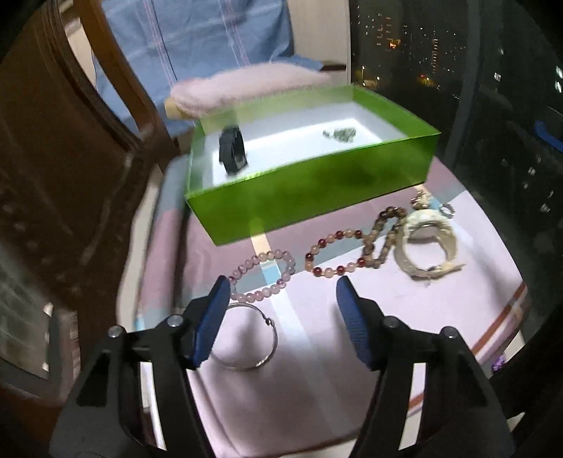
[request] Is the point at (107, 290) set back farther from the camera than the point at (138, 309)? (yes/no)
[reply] no
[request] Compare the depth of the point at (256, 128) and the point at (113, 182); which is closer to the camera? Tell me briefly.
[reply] Looks like the point at (113, 182).
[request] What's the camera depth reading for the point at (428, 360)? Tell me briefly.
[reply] 0.057 metres, roughly.
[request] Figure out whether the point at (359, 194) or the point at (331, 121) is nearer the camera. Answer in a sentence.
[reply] The closer one is the point at (359, 194).
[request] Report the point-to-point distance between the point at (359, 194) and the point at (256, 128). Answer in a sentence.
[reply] The distance is about 0.211 metres.
